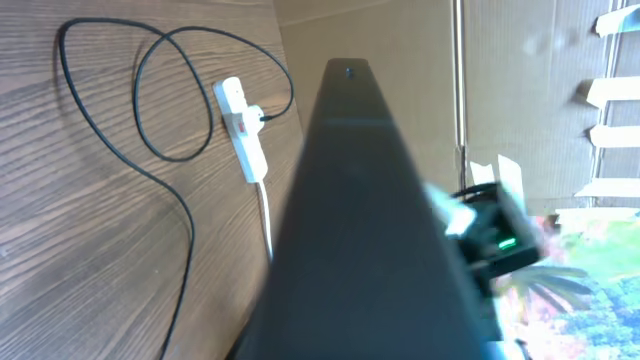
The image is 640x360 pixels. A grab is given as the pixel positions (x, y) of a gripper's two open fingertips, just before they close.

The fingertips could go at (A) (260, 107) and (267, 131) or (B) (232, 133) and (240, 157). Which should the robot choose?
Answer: A

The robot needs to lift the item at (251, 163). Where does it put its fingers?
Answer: [[265, 106], [267, 129]]

